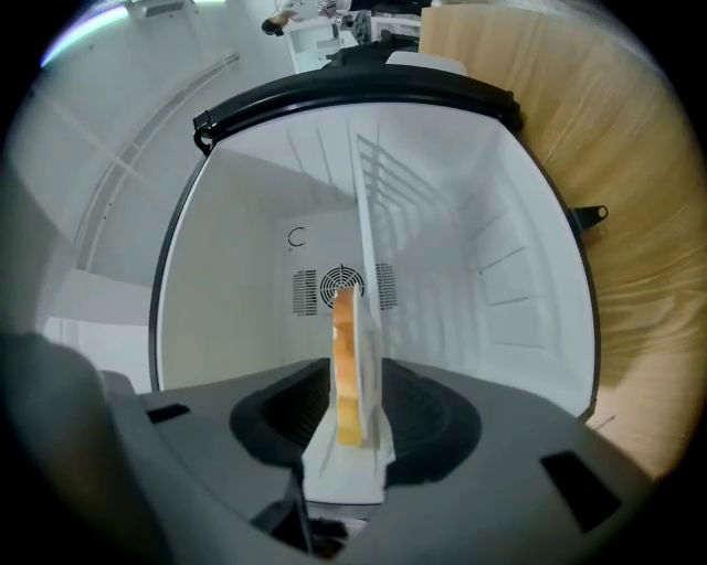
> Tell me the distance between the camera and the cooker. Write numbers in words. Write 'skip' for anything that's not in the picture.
skip
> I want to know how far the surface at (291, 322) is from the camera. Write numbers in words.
Twenty-nine centimetres
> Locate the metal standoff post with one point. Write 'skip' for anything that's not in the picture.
skip
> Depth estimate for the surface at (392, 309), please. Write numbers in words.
Twenty-eight centimetres
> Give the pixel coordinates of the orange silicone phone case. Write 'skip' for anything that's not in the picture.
skip
